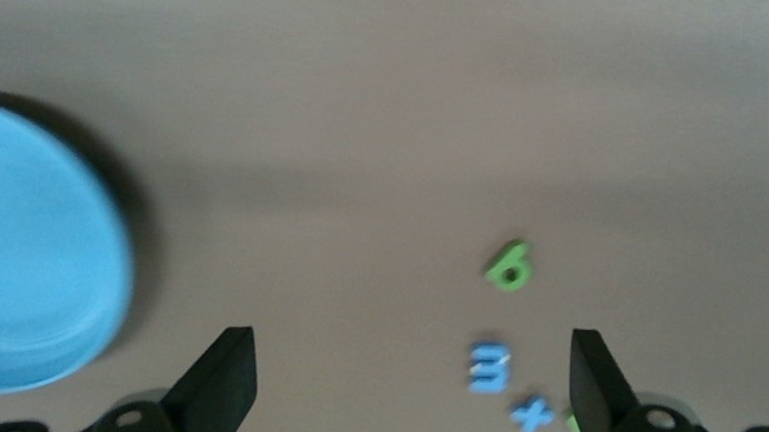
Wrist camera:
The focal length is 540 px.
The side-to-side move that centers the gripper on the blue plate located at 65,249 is 23.7 centimeters to the left.
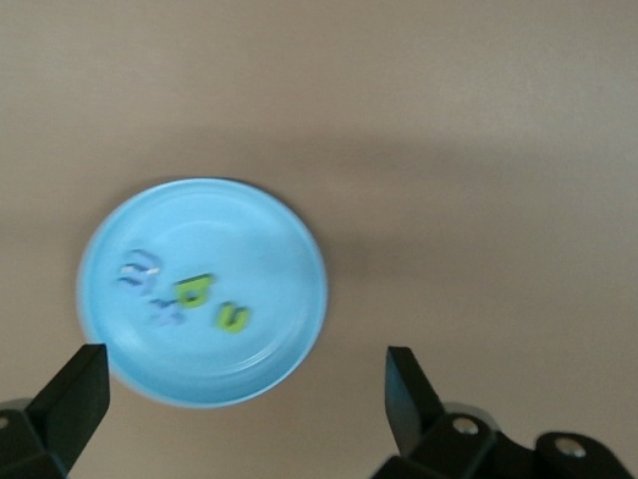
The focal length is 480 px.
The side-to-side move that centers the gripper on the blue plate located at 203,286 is 5.2 centimeters to the left.
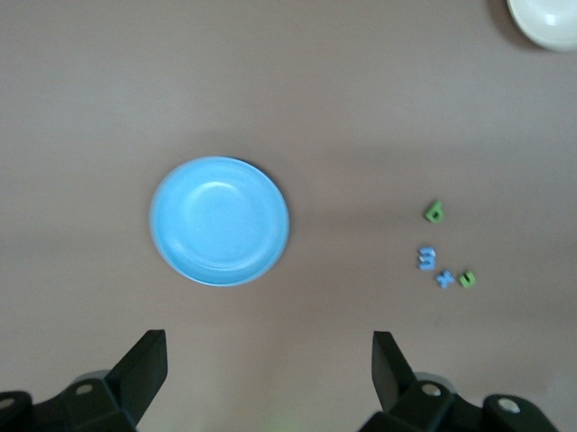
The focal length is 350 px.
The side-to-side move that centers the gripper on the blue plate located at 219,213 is 10.1 centimeters to the left.
